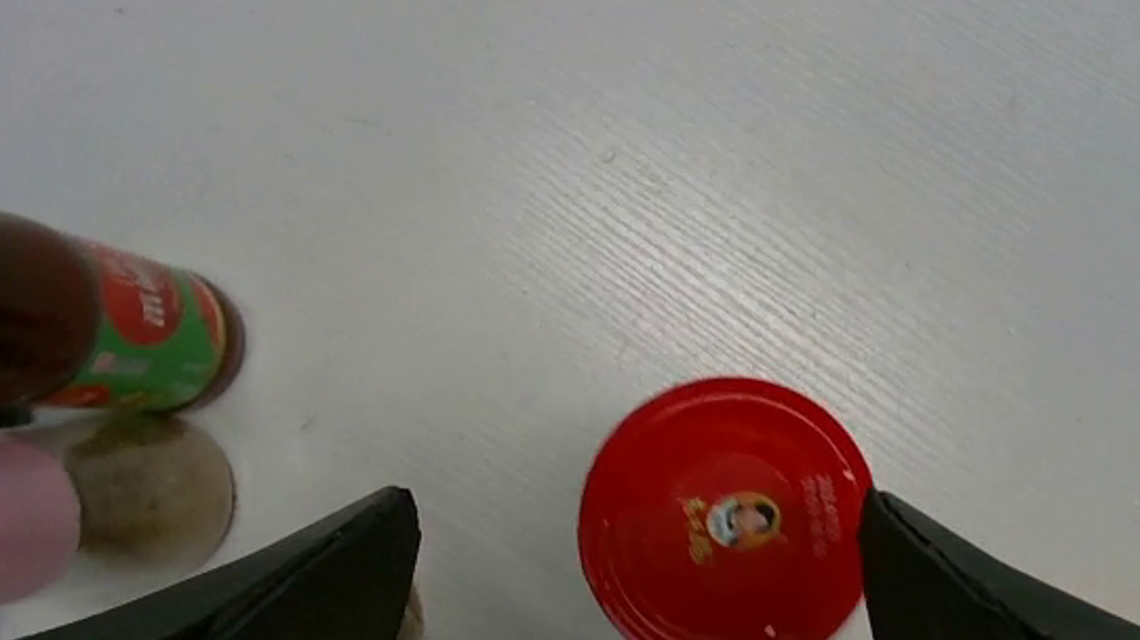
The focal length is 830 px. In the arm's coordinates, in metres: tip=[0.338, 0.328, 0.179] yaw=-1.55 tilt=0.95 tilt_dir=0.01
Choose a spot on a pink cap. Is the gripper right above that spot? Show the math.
Pink cap: pixel (34, 493)
Where the gripper would land: (648, 488)
Gap right in the picture ≈ -0.161 m
Gap up in the picture ≈ -0.001 m
Picture right, in the arm's axes = (cos(yaw), sin(yaw)) = (cos(-1.55), sin(-1.55)) = (0.021, -1.000)
Picture up, in the arm's axes = (-sin(yaw), cos(yaw)) = (1.000, 0.021)
Move = gap right × picture right + gap up × picture up = -0.161 × (0.021, -1.000) + (-0.001) × (1.000, 0.021) = (-0.004, 0.161) m
New position = tip + move = (0.338, 0.328) + (-0.004, 0.161) = (0.334, 0.489) m
Distance to move = √((-0.004)² + 0.161²) = 0.161 m
Lined up (within 0.02 m)? 0.161 ≥ 0.02, so no
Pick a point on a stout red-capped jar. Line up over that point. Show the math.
Stout red-capped jar: pixel (102, 325)
Where the gripper would land: (648, 488)
Gap right in the picture ≈ -0.152 m
Gap up in the picture ≈ 0.046 m
Picture right, in the arm's axes = (cos(yaw), sin(yaw)) = (cos(-1.55), sin(-1.55)) = (0.021, -1.000)
Picture up, in the arm's axes = (-sin(yaw), cos(yaw)) = (1.000, 0.021)
Move = gap right × picture right + gap up × picture up = -0.152 × (0.021, -1.000) + 0.046 × (1.000, 0.021) = (0.043, 0.153) m
New position = tip + move = (0.338, 0.328) + (0.043, 0.153) = (0.381, 0.481) m
Distance to move = √(0.043² + 0.153²) = 0.159 m
Lined up before the move (within 0.02 m)? 0.159 ≥ 0.02, so no
